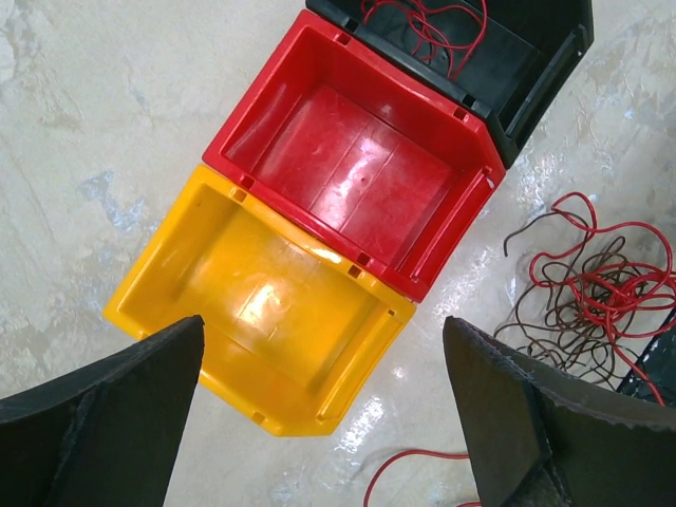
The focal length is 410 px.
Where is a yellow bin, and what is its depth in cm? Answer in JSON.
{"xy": [301, 322], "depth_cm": 34.0}
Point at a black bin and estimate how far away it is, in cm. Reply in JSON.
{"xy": [536, 39], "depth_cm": 32.9}
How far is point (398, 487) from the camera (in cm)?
34.1
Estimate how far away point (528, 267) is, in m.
0.340
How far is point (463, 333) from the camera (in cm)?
12.6
